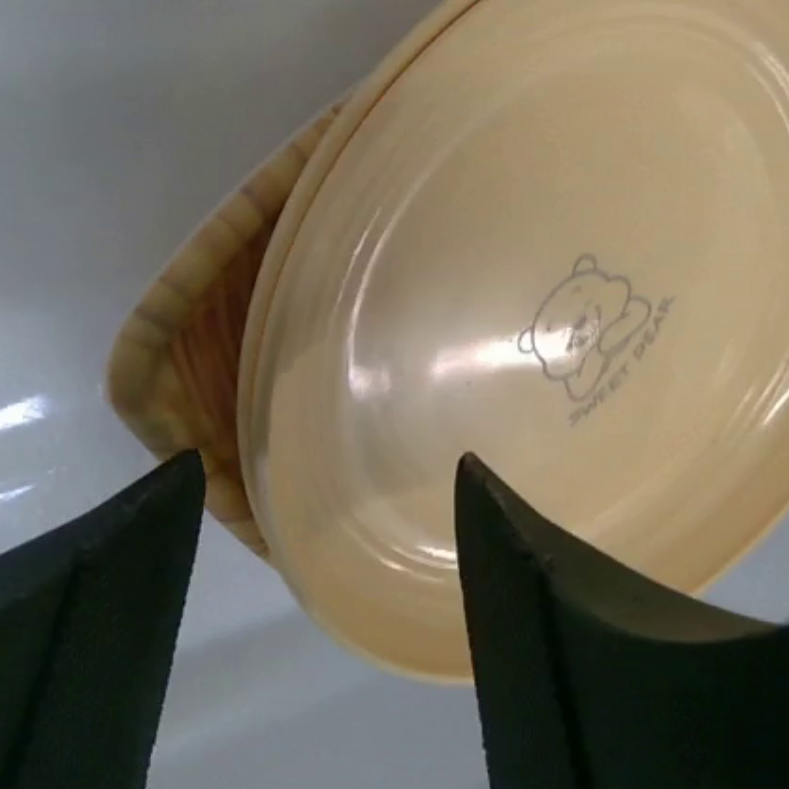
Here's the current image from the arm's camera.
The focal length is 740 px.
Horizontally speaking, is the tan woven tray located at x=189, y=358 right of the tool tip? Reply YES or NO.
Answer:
NO
